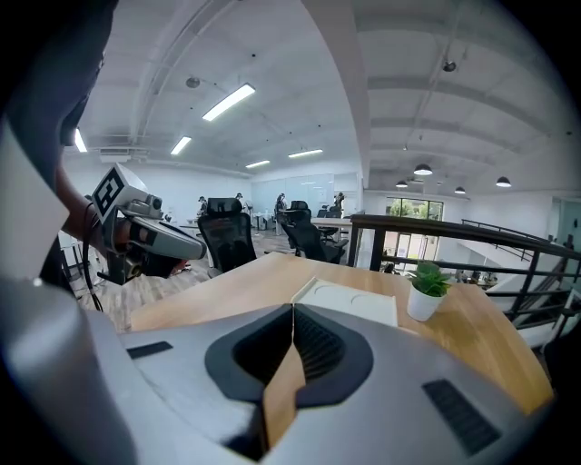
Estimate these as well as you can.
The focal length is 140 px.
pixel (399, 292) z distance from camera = 0.42 m
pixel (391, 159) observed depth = 4.24 m
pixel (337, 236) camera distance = 3.72 m
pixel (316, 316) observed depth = 0.08 m
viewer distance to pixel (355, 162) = 4.43 m
